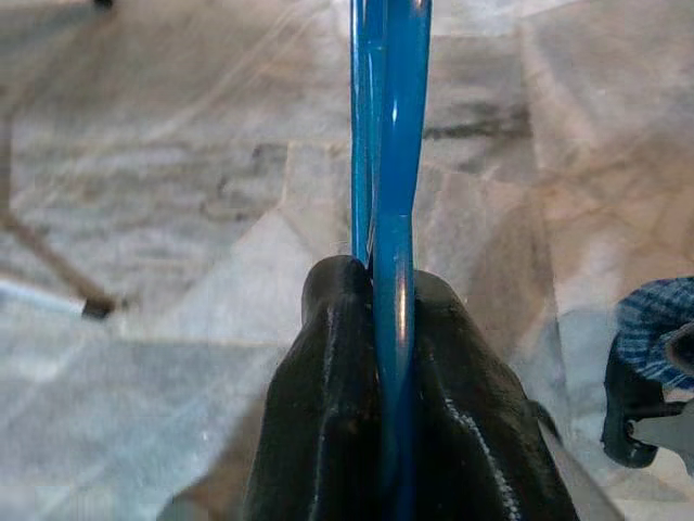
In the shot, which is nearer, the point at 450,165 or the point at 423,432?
the point at 423,432

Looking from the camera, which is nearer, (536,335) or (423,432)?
(423,432)

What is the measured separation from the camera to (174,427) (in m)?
0.654

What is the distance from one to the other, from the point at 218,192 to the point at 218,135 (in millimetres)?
91

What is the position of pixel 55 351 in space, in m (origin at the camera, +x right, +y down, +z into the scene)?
(-0.450, 0.136, 0.668)

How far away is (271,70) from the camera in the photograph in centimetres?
69.0

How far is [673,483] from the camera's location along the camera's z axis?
0.626m

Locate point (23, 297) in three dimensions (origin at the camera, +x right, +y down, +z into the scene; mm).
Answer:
(-504, 56, 674)

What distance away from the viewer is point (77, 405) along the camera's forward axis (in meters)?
0.662

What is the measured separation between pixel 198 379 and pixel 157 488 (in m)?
0.170

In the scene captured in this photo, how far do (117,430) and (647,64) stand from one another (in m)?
0.975

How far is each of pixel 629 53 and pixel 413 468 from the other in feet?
2.694

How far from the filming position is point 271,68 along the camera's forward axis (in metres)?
0.690

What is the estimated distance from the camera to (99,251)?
0.678 m

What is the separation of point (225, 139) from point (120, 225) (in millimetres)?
208

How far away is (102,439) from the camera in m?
0.658

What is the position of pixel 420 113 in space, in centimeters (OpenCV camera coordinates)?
(1.0, -2.1, 6.4)

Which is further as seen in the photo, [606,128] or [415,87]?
[606,128]

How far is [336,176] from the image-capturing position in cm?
67.0

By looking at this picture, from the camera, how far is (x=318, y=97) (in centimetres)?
68.3

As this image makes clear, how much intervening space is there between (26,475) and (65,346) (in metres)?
0.196
